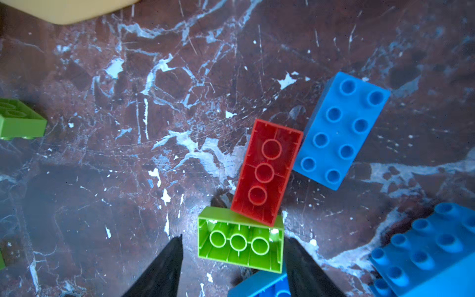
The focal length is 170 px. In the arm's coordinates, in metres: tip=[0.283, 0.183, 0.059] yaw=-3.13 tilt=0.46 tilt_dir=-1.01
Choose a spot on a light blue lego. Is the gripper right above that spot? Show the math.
Light blue lego: pixel (266, 284)
Where the gripper would land: (239, 220)
Error right in the picture ≈ 0.020 m
Error up in the picture ≈ -0.043 m
Picture right, in the arm's axes = (cos(yaw), sin(yaw)) = (cos(-3.13), sin(-3.13)) = (-1.000, -0.012)
Picture up, in the arm's axes = (-sin(yaw), cos(yaw)) = (0.012, -1.000)
Move = error right · picture right + error up · picture up = 0.020 · (-1.000, -0.012) + (-0.043) · (0.012, -1.000) = (-0.021, 0.043) m
Goal = tip + move = (0.283, 0.183) + (-0.021, 0.043) = (0.262, 0.226) m
Distance to move = √((-0.021)² + 0.043²) = 0.048 m
Lined up (within 0.02 m)? 0.048 ≥ 0.02, so no
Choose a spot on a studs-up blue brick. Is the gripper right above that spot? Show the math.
Studs-up blue brick: pixel (352, 101)
Where the gripper would land: (239, 220)
Error right in the picture ≈ 0.069 m
Error up in the picture ≈ 0.077 m
Picture right, in the arm's axes = (cos(yaw), sin(yaw)) = (cos(-3.13), sin(-3.13)) = (-1.000, -0.012)
Picture up, in the arm's axes = (-sin(yaw), cos(yaw)) = (0.012, -1.000)
Move = error right · picture right + error up · picture up = 0.069 · (-1.000, -0.012) + 0.077 · (0.012, -1.000) = (-0.068, -0.078) m
Goal = tip + move = (0.283, 0.183) + (-0.068, -0.078) = (0.215, 0.105) m
Distance to move = √((-0.068)² + (-0.078)²) = 0.103 m
Lined up (within 0.02 m)? 0.103 ≥ 0.02, so no
